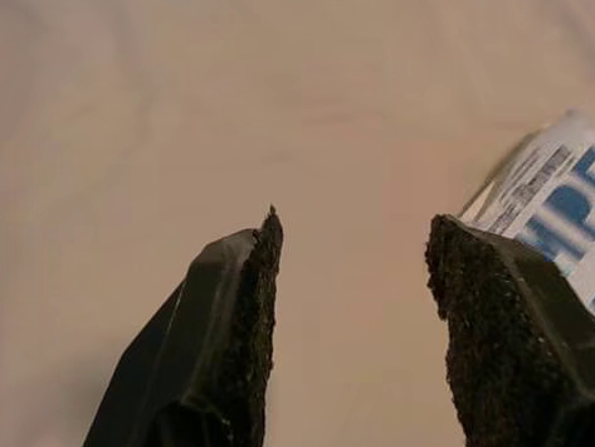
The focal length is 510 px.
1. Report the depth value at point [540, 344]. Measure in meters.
Depth: 0.064 m.
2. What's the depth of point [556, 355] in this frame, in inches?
Depth: 2.5 in.
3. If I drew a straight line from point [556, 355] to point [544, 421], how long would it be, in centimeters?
approx 0.8 cm
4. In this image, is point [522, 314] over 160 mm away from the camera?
Nope.
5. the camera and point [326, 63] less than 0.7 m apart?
Yep.
